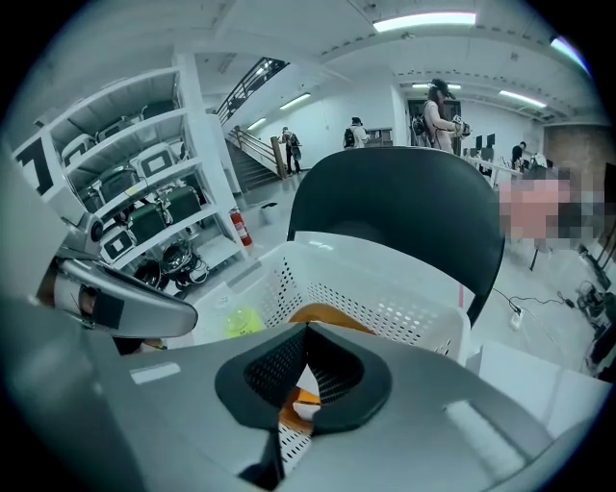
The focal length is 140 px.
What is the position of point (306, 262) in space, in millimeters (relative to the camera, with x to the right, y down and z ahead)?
(-5, 27, 317)

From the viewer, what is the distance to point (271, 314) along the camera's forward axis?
0.342 m

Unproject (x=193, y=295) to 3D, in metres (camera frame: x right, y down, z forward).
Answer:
(-1.058, 0.415, 1.105)

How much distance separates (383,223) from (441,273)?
130 millimetres

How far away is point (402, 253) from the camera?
234mm

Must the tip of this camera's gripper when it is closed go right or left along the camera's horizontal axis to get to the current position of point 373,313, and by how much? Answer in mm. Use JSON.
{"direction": "right", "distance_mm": 126}

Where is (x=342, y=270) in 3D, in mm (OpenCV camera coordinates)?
(58, 35, 248)

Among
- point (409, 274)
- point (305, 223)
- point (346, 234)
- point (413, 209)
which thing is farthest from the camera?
point (305, 223)

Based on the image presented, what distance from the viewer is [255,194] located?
10.760 feet

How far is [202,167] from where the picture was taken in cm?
111.7

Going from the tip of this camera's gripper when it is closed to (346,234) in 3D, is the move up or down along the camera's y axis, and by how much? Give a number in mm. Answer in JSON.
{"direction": "up", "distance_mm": 87}

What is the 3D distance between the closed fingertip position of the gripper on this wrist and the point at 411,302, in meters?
0.167

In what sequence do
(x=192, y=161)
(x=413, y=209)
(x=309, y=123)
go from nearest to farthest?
(x=413, y=209), (x=192, y=161), (x=309, y=123)

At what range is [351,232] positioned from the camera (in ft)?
0.965

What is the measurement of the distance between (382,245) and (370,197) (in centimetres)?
9.4

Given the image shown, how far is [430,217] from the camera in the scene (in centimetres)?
18.4

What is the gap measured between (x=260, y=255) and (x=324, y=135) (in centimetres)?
417.7

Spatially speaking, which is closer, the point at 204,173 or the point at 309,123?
the point at 204,173

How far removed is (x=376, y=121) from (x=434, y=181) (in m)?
4.065

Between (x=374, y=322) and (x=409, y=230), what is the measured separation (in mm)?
182

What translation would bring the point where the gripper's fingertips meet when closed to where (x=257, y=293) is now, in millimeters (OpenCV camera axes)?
(-104, 41, 193)

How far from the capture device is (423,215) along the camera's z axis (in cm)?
19.1

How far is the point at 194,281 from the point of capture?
3.455 ft

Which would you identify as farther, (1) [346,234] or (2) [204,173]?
(2) [204,173]

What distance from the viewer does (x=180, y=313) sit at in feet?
0.275

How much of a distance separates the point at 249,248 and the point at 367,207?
1.563 metres

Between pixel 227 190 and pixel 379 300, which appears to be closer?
pixel 379 300
